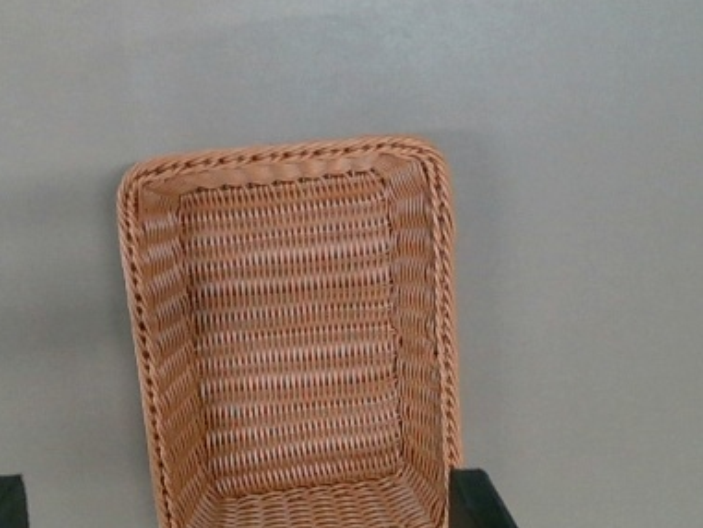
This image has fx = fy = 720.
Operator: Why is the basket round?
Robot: It isn't round; the basket is rectangular with rounded corners.
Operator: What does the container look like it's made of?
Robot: Woven wicker or plastic rattan
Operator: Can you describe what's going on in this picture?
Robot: An empty, rectangular woven basket in an orange-brown colour sits on a plain grey surface, with its lower end cut off by the edge of the photo. Two dark gripper fingers poke in along the bottom edge, one at the far left and one by the basket's right side.
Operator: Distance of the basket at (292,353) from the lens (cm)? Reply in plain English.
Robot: I'd estimate 59.7 cm.
